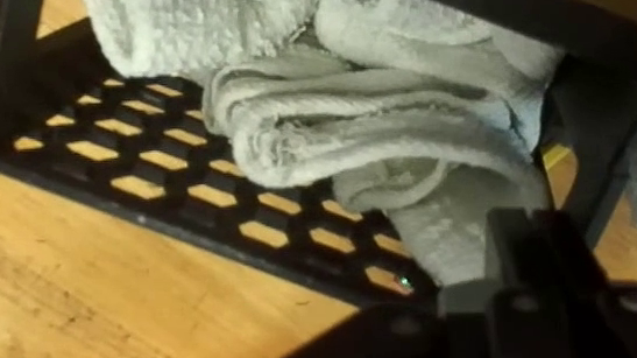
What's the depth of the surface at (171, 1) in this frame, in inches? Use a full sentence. Measured from the camera, the surface at (171, 1) is 8 inches away.
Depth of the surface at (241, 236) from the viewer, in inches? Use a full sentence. The camera is separated from the surface at (241, 236) by 8 inches.
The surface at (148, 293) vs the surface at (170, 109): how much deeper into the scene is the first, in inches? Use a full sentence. The additional distance from the camera to the surface at (148, 293), beyond the surface at (170, 109), is 4 inches.
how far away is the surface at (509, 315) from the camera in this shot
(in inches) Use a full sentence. The camera sees the surface at (509, 315) at a depth of 5 inches.
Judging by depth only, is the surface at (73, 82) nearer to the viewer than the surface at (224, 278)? yes
